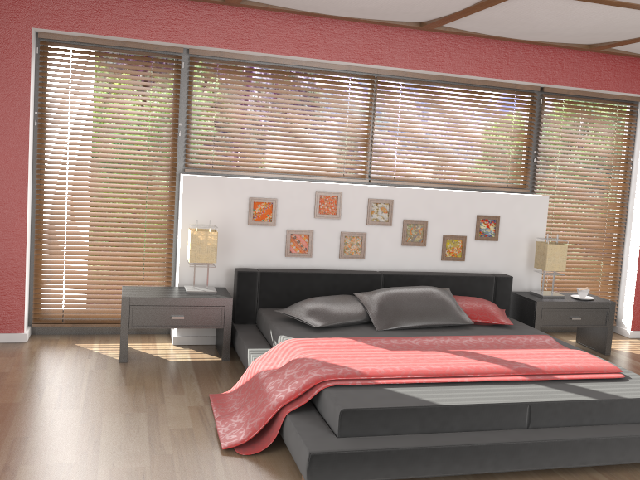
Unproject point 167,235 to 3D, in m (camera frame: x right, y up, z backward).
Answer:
(-1.12, 0.04, -5.45)

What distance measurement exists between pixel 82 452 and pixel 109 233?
7.47 ft

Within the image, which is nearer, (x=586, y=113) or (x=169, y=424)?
(x=169, y=424)

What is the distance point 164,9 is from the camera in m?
5.07

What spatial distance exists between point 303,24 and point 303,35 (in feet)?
0.25

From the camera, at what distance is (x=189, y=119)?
5417 millimetres

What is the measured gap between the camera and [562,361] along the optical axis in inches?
157

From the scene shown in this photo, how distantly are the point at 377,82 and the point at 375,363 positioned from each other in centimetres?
270

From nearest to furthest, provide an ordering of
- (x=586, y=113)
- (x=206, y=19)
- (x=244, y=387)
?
(x=244, y=387) → (x=206, y=19) → (x=586, y=113)

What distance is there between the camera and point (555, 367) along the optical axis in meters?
3.87

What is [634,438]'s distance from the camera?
11.1 ft

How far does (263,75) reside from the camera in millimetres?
5474

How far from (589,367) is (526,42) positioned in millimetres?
2719

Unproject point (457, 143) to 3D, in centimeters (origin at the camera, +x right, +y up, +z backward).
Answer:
(111, 78, -592)

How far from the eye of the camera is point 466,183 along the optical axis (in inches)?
235

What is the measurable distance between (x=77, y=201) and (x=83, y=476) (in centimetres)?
261

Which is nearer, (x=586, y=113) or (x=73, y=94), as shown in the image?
(x=73, y=94)

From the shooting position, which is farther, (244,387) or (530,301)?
(530,301)

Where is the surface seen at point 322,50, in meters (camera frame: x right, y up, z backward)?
(0.02, 1.38, -5.38)

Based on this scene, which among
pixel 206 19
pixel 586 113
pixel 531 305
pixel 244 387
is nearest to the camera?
pixel 244 387

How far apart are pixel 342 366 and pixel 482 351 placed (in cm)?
92

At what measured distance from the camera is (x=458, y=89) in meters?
5.93

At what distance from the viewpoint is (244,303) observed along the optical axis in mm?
5162
